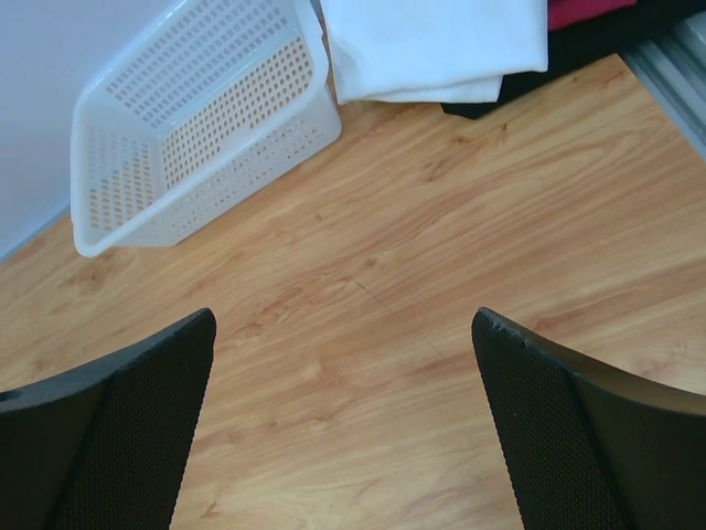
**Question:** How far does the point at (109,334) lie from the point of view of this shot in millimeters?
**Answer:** 570 mm.

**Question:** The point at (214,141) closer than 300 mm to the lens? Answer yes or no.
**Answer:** No.

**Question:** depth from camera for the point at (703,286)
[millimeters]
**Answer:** 281 mm.

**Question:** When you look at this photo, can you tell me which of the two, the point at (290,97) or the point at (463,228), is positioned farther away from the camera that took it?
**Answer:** The point at (290,97).

